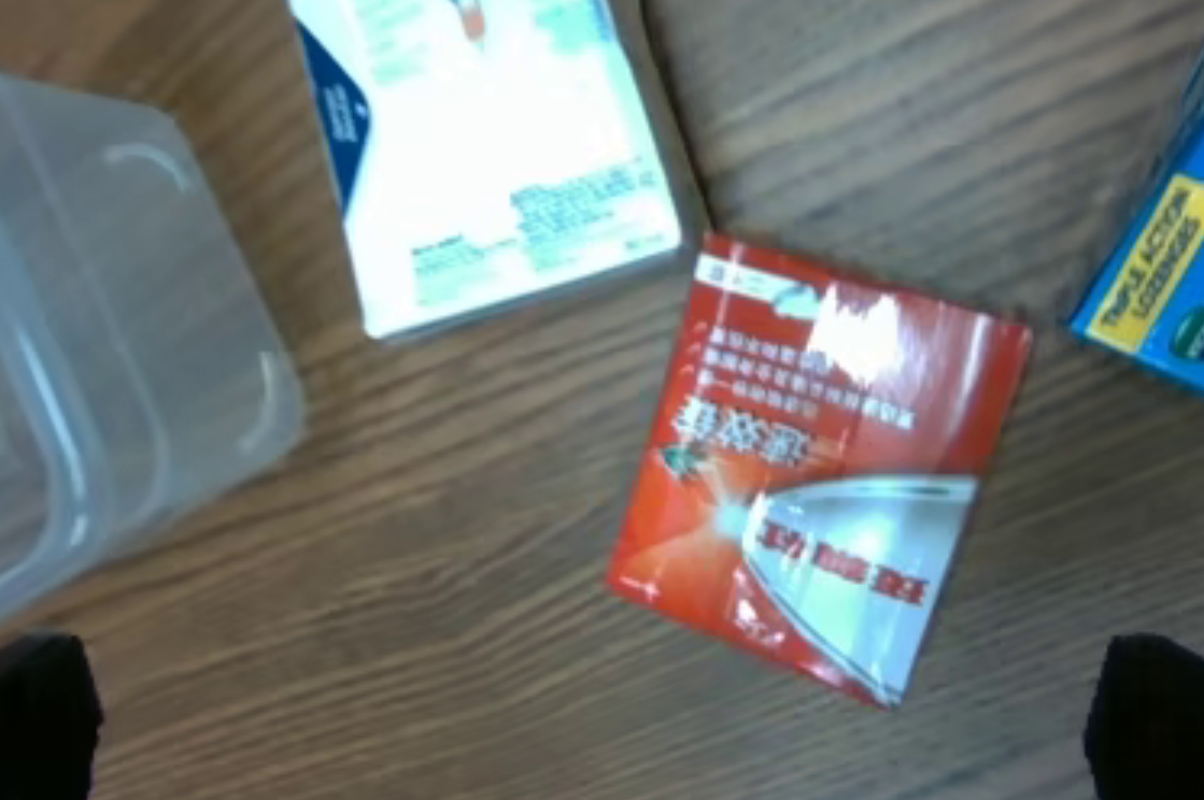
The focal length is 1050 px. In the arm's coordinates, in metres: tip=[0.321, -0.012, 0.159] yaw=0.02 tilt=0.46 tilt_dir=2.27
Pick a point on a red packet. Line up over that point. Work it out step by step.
Red packet: pixel (840, 382)
Going straight down, the gripper lands at: (775, 426)
Offset right in the picture ~ 0.014 m
Offset up in the picture ~ 0.010 m
Picture right, in the arm's axes = (cos(yaw), sin(yaw)) = (cos(0.02), sin(0.02)) = (1.000, 0.020)
Picture up, in the arm's axes = (-sin(yaw), cos(yaw)) = (-0.020, 1.000)
Move = offset right * picture right + offset up * picture up = 0.014 * (1.000, 0.020) + 0.010 * (-0.020, 1.000) = (0.014, 0.010) m
New position = tip + move = (0.321, -0.012) + (0.014, 0.010) = (0.335, -0.002) m
Distance to move = sqrt(0.014**2 + 0.010**2) = 0.017 m
Lined up already (within 0.02 m)? 0.017 < 0.02, so yes
